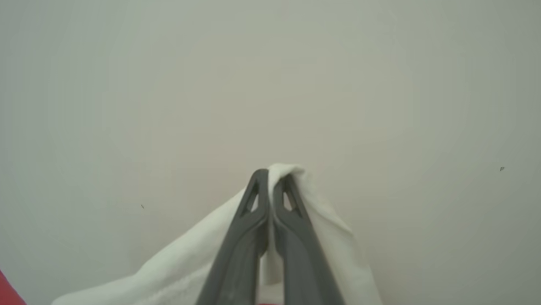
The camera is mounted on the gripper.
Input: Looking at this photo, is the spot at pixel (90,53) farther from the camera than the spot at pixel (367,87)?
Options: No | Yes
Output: Yes
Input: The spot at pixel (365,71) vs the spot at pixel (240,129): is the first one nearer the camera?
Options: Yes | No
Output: Yes
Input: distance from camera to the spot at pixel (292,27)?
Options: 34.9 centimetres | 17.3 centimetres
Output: 34.9 centimetres
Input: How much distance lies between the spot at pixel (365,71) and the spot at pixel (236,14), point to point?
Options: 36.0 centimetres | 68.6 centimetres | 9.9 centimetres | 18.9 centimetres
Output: 18.9 centimetres
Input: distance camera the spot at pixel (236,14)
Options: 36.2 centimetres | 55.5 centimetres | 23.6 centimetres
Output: 36.2 centimetres
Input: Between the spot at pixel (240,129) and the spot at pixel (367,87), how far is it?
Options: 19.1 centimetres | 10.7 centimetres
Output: 19.1 centimetres
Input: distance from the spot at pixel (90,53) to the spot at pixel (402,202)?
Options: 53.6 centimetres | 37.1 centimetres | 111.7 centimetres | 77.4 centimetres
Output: 53.6 centimetres
